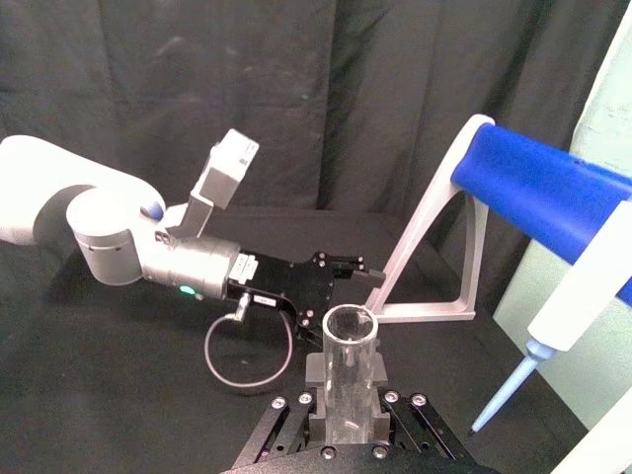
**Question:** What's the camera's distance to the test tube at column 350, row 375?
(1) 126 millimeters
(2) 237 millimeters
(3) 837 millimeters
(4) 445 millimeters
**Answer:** 1

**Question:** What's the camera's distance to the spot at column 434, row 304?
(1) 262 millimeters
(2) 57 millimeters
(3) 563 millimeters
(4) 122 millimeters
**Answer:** 3

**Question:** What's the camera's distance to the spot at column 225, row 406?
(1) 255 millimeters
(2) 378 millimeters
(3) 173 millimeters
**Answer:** 2

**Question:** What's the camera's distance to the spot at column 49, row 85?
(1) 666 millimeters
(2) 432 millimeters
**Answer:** 1

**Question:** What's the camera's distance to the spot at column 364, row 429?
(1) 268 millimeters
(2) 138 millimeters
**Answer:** 2

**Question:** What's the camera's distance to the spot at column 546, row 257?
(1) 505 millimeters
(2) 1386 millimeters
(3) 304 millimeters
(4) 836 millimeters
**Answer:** 4

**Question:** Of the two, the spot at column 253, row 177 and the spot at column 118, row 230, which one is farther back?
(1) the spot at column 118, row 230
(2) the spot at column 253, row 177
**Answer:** 2

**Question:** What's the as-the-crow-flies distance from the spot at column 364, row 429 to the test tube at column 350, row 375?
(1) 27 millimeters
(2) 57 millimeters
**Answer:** 1

